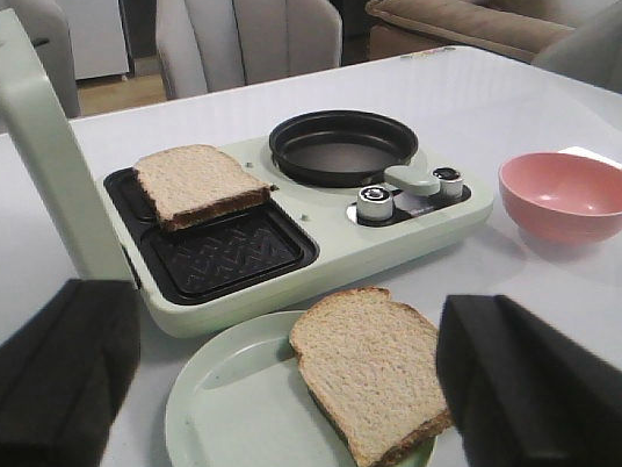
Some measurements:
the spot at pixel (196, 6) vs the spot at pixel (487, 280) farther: The spot at pixel (196, 6)
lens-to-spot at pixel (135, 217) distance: 52.9 centimetres
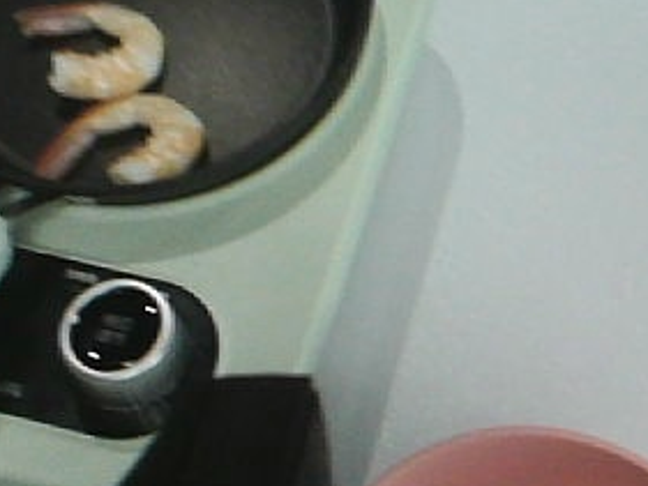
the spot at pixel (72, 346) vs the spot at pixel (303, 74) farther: The spot at pixel (303, 74)
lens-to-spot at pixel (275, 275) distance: 36.6 centimetres
